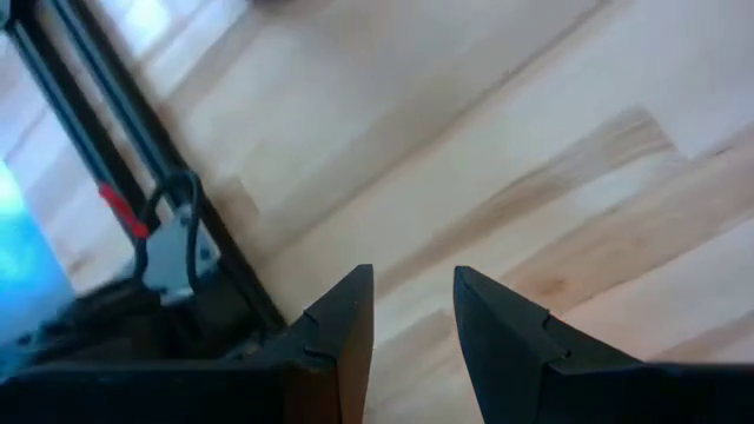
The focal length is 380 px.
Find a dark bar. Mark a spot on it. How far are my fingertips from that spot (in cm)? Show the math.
Where the fingertips would meet: pixel (415, 282), depth ≈ 11.0 cm
Dark bar: pixel (79, 121), depth ≈ 32.7 cm
Ahead = object depth − fingertip depth = 32.7 − 11.0 = 21.7 cm
Right of the fingertips ≈ -27.1 cm
Down from the fingertips ≈ -10.0 cm
Total distance = √(ahead² + right² + down²) = √(21.7² + (-27.1)² + (-10.0)²) = 36.1 cm
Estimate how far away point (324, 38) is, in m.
0.27
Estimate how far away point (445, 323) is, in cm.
26.1
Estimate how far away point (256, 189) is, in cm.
29.8
